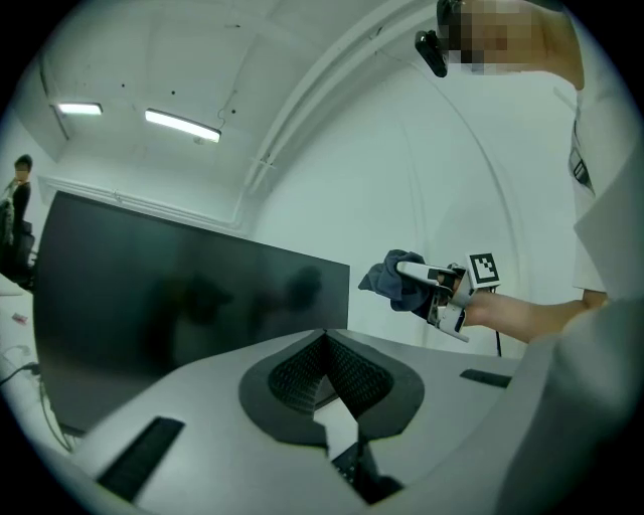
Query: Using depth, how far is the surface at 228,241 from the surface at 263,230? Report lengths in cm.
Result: About 232 cm, straight-line.
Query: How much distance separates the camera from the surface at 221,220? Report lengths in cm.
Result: I'd say 241 cm.
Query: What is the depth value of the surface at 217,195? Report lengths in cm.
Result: It's about 253 cm away.
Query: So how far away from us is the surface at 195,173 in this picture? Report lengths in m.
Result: The surface at 195,173 sits about 2.23 m away.
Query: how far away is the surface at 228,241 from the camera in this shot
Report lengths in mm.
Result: About 207 mm.
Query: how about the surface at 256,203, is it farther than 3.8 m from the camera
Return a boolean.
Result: False
